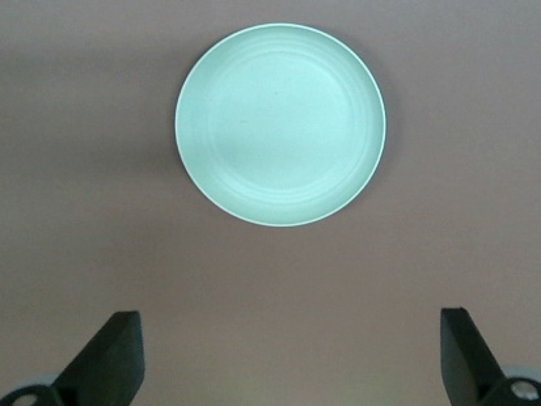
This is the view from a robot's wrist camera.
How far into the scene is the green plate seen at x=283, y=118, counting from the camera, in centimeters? 56 cm
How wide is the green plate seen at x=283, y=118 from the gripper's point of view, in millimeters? 224 mm
